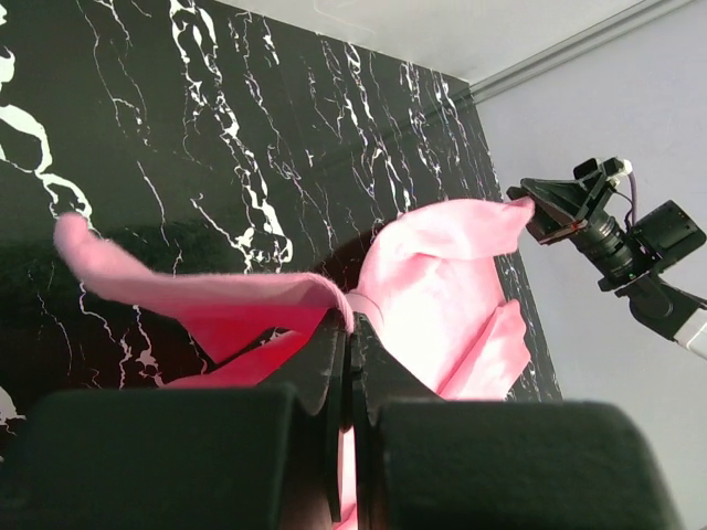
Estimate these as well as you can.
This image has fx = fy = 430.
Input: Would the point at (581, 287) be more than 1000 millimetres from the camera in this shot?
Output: No.
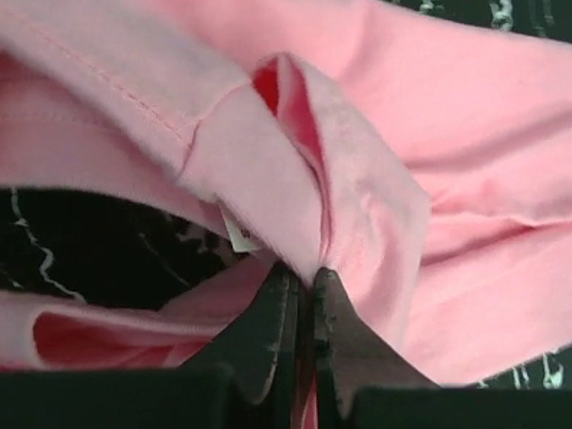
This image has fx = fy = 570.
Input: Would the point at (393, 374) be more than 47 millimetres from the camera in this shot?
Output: Yes.
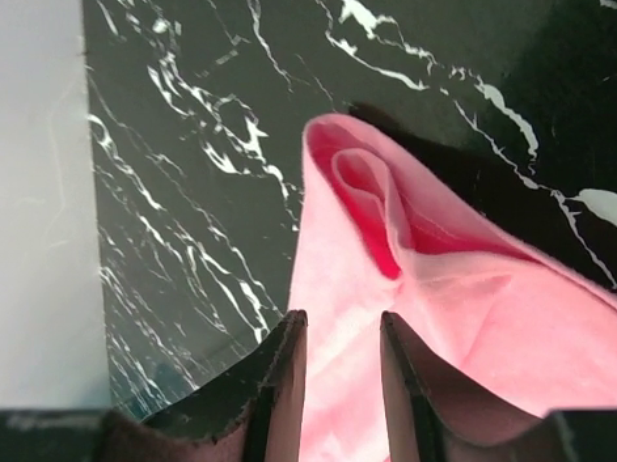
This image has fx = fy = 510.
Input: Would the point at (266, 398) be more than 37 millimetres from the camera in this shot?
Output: Yes.
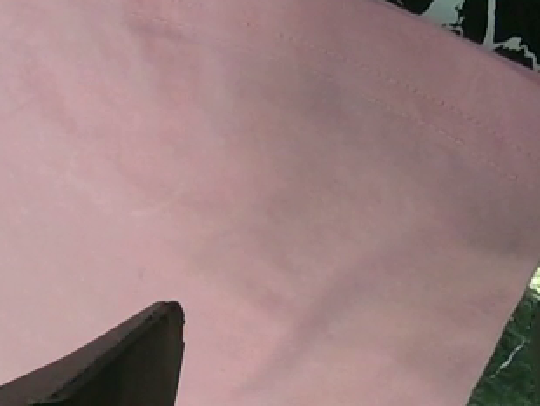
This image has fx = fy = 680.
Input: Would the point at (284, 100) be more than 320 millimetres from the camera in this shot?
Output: No.
